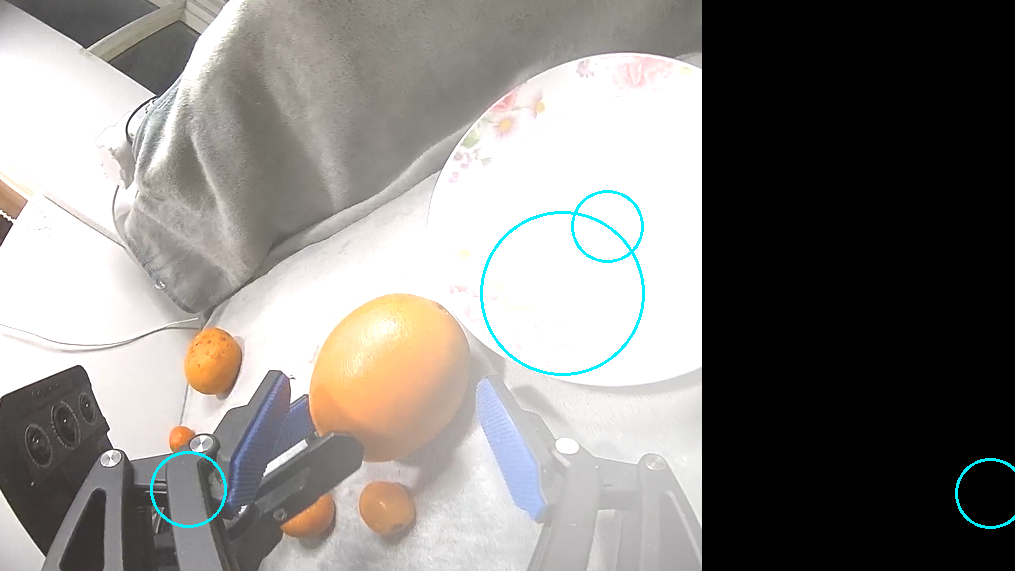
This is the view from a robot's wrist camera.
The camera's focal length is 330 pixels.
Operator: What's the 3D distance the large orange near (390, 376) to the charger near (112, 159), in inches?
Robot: approximately 15.1 in
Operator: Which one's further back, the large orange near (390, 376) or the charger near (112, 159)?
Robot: the charger
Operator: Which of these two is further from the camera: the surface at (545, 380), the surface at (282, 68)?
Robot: the surface at (282, 68)
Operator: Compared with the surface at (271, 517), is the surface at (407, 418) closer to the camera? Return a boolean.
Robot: false
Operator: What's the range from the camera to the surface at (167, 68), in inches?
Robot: approximately 24.7 in
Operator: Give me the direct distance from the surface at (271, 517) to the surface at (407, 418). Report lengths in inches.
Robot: approximately 2.4 in
